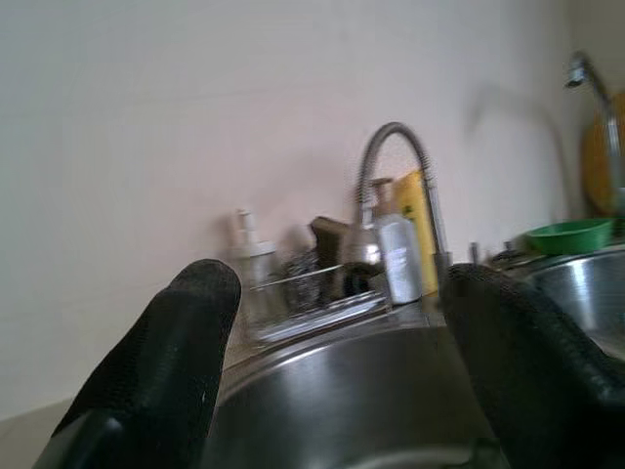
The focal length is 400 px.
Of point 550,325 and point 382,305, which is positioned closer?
point 550,325

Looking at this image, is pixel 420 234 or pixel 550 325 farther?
pixel 420 234

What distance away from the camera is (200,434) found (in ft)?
0.244

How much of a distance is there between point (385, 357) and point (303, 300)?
0.125 metres

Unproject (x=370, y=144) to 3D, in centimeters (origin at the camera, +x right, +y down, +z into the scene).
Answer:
(6.0, -9.8, 42.9)

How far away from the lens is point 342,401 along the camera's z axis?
0.479 m

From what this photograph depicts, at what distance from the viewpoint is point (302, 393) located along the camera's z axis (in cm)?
45.7

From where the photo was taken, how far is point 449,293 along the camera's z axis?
3.78 inches

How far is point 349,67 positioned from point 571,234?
1.512 feet

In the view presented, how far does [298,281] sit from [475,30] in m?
0.640

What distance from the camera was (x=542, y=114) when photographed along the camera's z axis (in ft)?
2.701

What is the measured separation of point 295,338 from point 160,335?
1.465ft

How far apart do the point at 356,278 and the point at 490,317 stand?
18.01 inches

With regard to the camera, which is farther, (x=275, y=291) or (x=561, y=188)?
(x=561, y=188)

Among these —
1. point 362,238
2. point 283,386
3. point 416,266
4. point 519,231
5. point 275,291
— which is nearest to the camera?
point 362,238

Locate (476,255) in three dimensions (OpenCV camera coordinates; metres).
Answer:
(0.205, 0.027, 0.506)

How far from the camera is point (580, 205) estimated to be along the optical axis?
830 mm

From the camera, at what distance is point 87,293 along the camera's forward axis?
472mm

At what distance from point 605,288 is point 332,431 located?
48.7 cm

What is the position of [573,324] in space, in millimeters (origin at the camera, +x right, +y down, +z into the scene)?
(43, 15, 66)

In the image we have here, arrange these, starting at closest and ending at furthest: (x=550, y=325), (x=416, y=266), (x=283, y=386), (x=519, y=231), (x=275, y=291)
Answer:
1. (x=550, y=325)
2. (x=283, y=386)
3. (x=275, y=291)
4. (x=416, y=266)
5. (x=519, y=231)

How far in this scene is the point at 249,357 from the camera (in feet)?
1.560

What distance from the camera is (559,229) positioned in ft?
2.565
